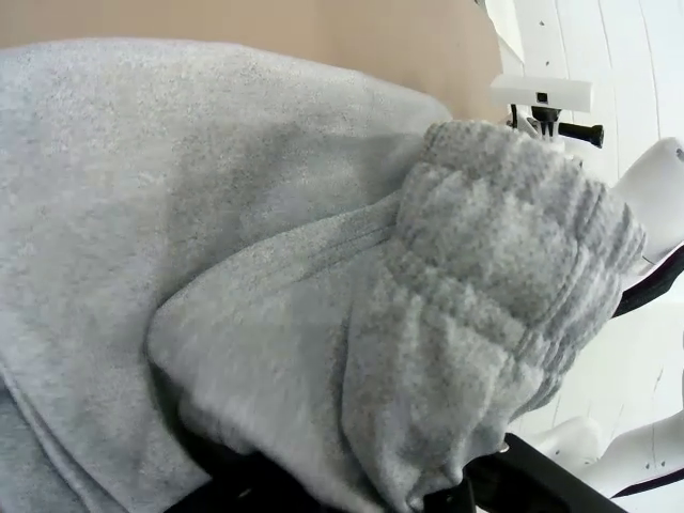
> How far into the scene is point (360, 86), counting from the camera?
Approximately 19.4 centimetres.
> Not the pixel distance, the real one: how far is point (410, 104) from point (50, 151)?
Approximately 22.2 centimetres.
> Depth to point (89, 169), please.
Approximately 8.7 centimetres.
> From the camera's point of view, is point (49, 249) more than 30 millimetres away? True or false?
True.
